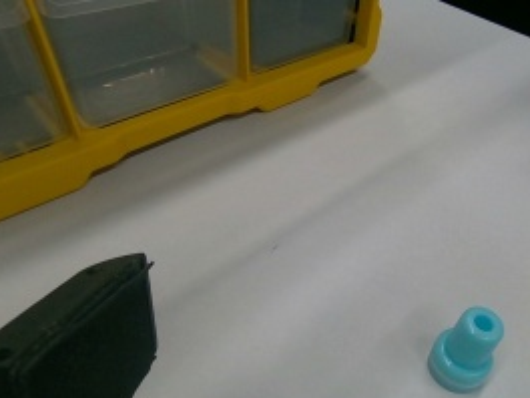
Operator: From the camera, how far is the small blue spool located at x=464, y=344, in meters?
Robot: 0.173 m
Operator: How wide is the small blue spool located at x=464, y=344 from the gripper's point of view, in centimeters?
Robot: 2.2 cm
